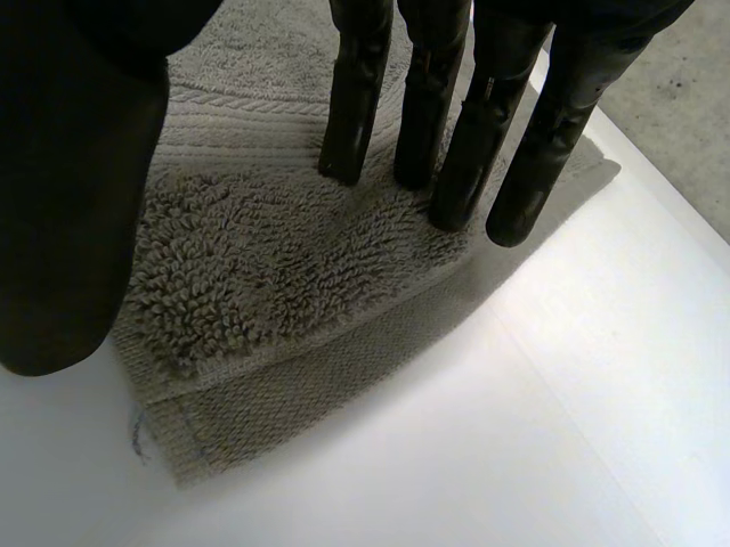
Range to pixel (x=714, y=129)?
535 mm
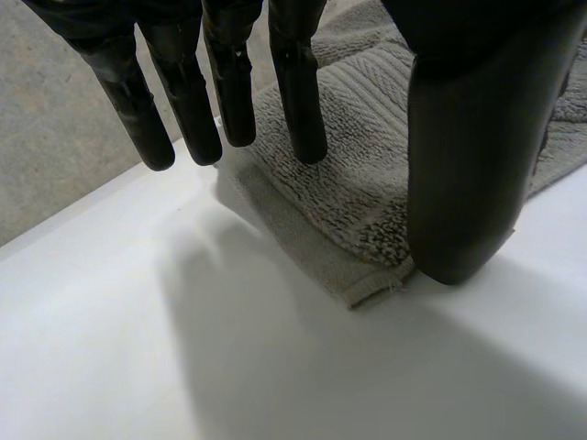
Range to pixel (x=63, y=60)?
514 mm
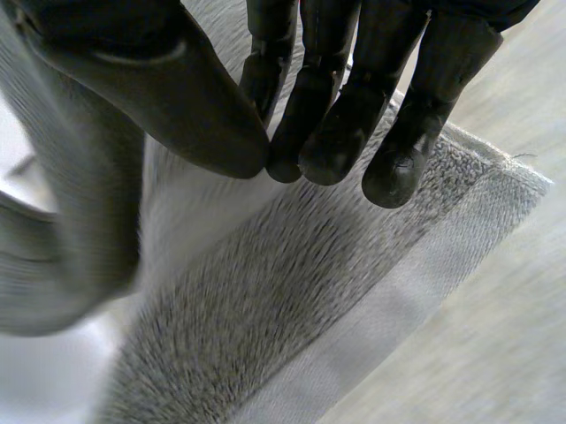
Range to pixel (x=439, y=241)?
507 mm
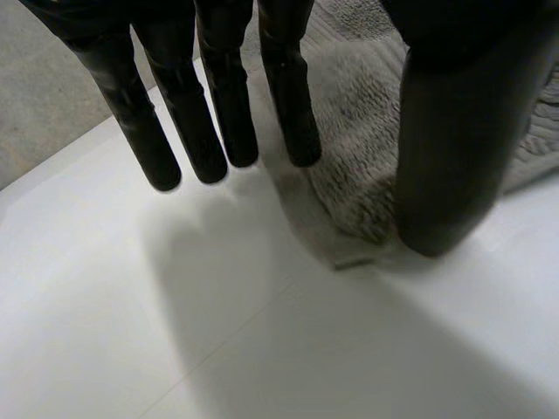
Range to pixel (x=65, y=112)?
522 mm
